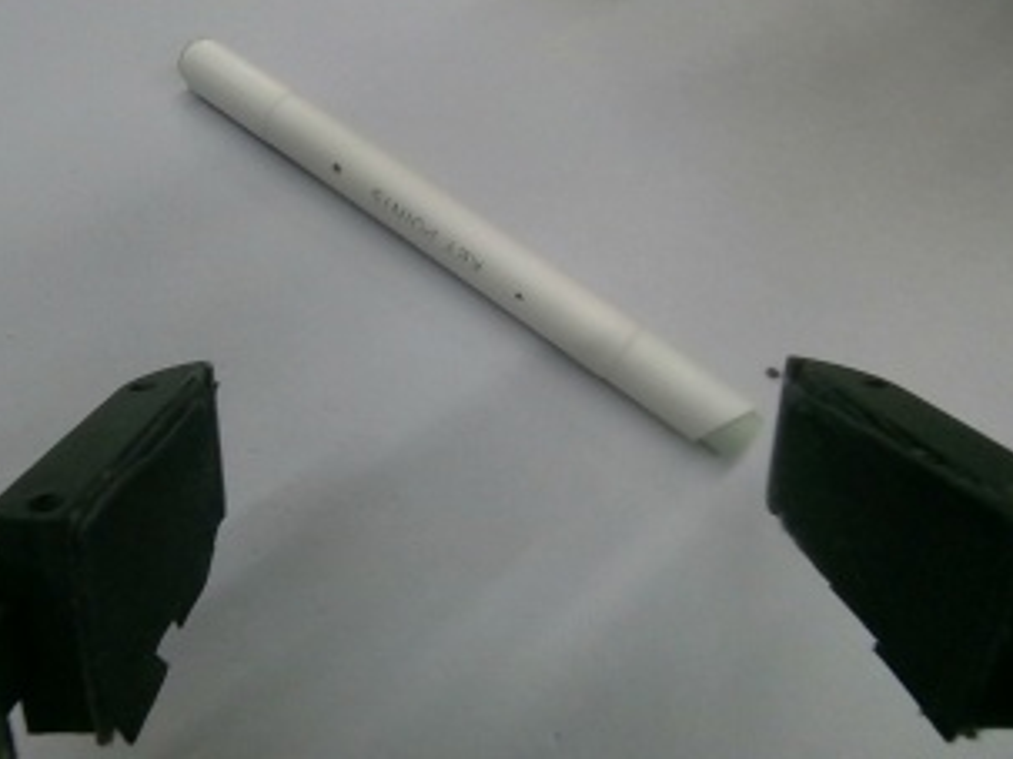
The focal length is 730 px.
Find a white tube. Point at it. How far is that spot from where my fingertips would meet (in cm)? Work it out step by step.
Where the fingertips would meet: at (484, 406), depth ≈ 11.4 cm
White tube: at (546, 299), depth ≈ 14.3 cm
Ahead = object depth - fingertip depth = 14.3 - 11.4 = 2.9 cm
Right of the fingertips ≈ 1.5 cm
Down from the fingertips ≈ -1.9 cm
Total distance = √(ahead² + right² + down²) = √(2.9² + 1.5² + (-1.9)²) = 3.8 cm
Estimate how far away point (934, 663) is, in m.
0.070
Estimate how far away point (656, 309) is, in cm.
15.7
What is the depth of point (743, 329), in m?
0.157
